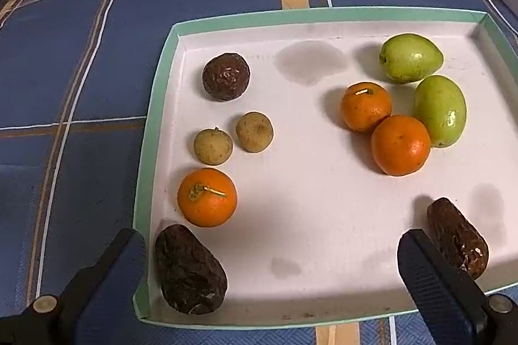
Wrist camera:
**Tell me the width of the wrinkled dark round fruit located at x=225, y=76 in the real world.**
approx. 3.6 centimetres

